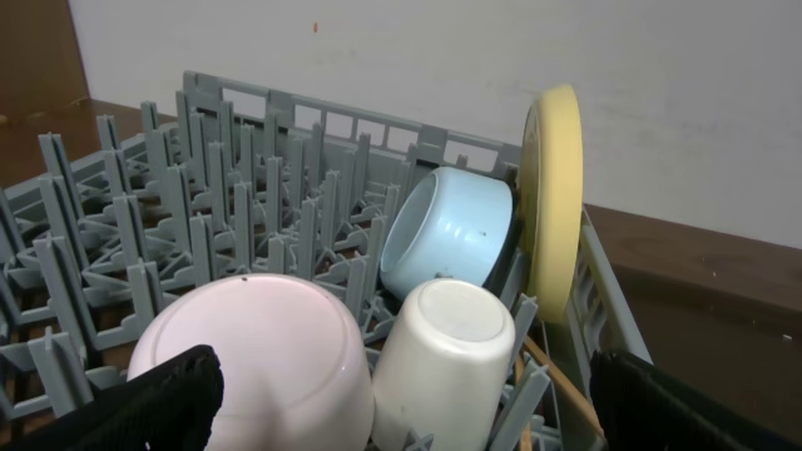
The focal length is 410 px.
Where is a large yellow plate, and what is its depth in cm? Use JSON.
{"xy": [549, 207], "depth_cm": 24.2}
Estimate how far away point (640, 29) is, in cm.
49.7
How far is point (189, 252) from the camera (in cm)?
33.6
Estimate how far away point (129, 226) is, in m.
0.269
